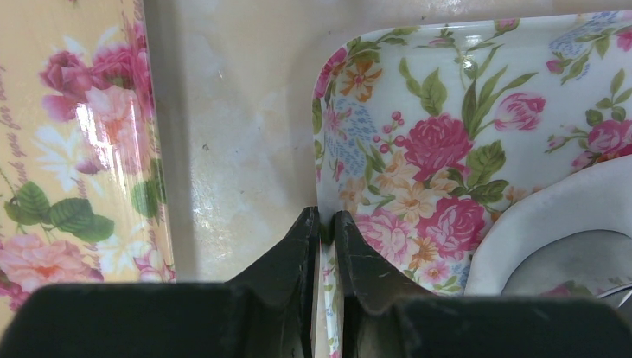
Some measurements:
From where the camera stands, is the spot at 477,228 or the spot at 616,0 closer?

the spot at 616,0

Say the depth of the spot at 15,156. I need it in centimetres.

13.3 cm

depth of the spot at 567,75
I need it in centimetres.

13.3 cm

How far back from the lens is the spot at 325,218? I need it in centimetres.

15.0 cm

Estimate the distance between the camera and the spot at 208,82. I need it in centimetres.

13.1 cm

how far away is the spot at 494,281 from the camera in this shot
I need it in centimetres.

16.6 cm

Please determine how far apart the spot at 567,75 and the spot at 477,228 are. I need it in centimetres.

6.9 cm

